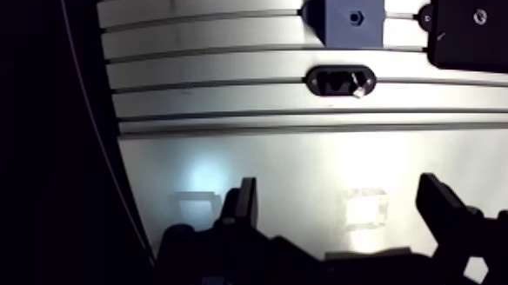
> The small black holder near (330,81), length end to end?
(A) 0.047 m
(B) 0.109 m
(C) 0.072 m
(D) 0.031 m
B
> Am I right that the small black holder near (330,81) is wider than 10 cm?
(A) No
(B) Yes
A
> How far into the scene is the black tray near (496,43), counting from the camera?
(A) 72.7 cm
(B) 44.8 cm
B
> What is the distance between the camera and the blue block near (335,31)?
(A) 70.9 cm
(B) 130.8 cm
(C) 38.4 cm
C
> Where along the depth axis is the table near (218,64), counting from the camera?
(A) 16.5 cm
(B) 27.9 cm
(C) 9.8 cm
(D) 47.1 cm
D
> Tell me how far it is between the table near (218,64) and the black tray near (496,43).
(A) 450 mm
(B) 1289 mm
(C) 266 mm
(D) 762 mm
A
